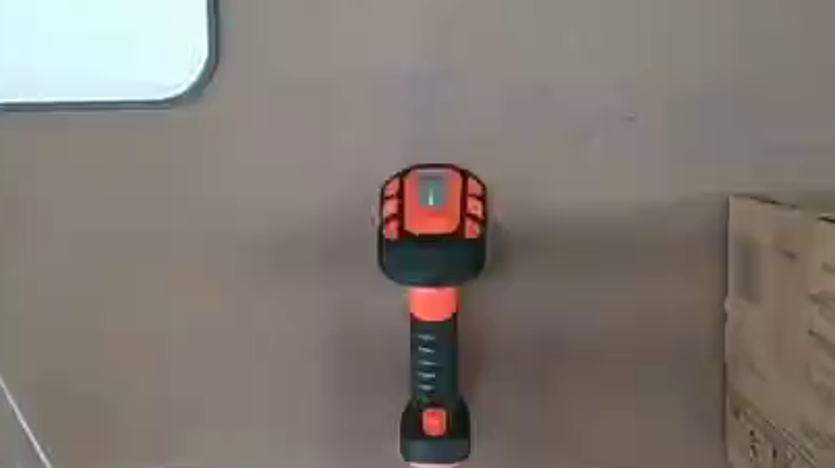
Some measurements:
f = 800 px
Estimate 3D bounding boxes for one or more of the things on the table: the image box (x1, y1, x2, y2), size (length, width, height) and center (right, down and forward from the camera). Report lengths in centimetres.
orange black flashlight: [377, 166, 489, 466]; [19.2, 6.6, 9.9]; [1.0, 5.3, 53.6] cm

